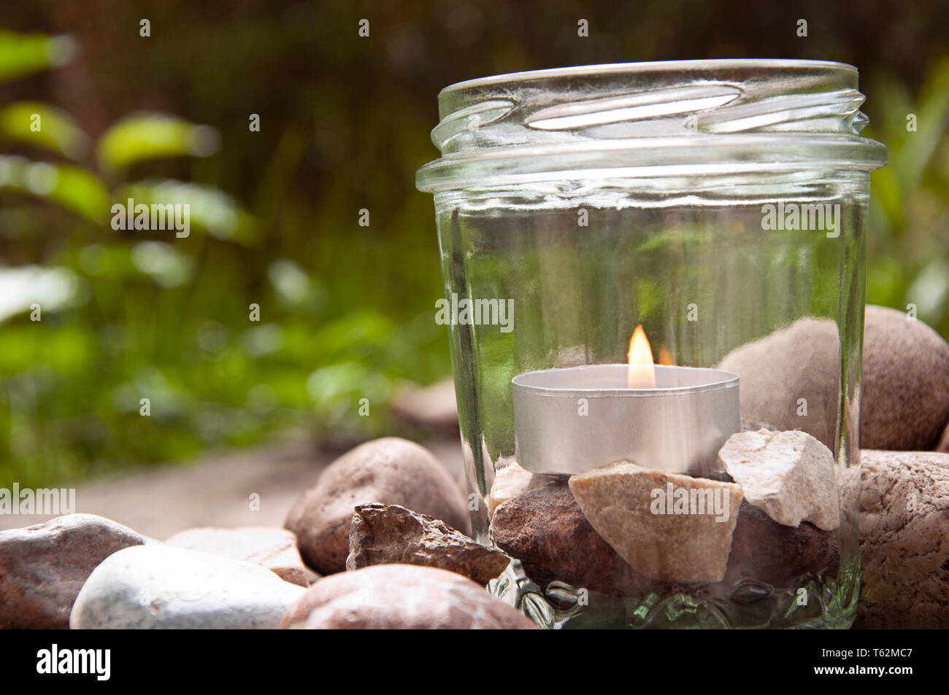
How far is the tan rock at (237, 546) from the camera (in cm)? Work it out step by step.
Opposite edges: (168, 538), (310, 582)
Real span: about 3.0 cm
Span in the image = sqrt((310 - 168)^2 + (582 - 538)^2) = 149 px
Focal length: about 1420 px
Distance from the camera = focal length * real span / span in the image = 1420 * 3.0 / 149 = 28.6 cm
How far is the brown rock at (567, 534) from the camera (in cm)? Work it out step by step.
Opposite edges: (537, 490), (626, 596)
Real span: about 2.3 cm
Span in the image = sqrt((626 - 537)^2 + (596 - 490)^2) = 138 px
Distance from the camera = focal length * real span / span in the image = 1420 * 2.3 / 138 = 23.7 cm
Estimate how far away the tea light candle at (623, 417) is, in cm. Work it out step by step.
Opposite edges: (514, 418), (739, 418)
Real span: about 3.7 cm
Span in the image = 739 - 514 = 225 px
Distance from the camera = focal length * real span / span in the image = 1420 * 3.7 / 225 = 23.4 cm
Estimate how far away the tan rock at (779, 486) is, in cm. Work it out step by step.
Opposite edges: (720, 459), (833, 459)
Real span: about 1.9 cm
Span in the image = 833 - 720 = 113 px
Distance from the camera = focal length * real span / span in the image = 1420 * 1.9 / 113 = 23.9 cm
